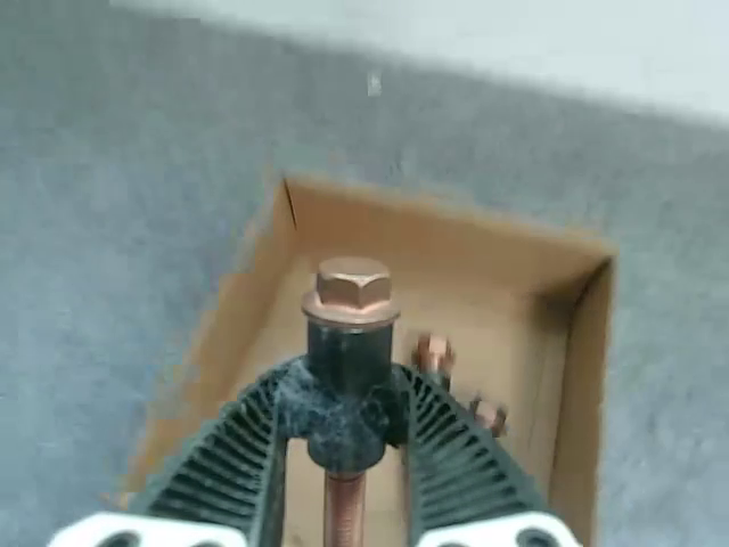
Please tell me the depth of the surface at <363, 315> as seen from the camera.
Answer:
Looking through the camera, the surface at <363, 315> is about 100 millimetres away.
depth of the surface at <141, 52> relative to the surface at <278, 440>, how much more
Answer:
Relative to the camera, the surface at <141, 52> is deeper than the surface at <278, 440> by 301 millimetres.
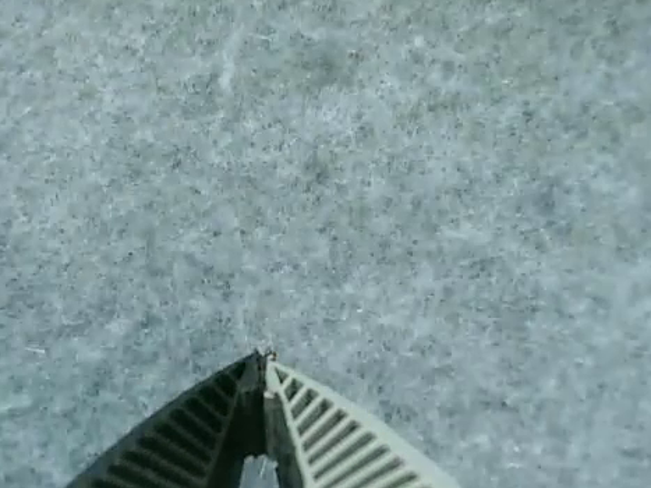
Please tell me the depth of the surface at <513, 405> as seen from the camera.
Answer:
Looking through the camera, the surface at <513, 405> is about 133 millimetres away.
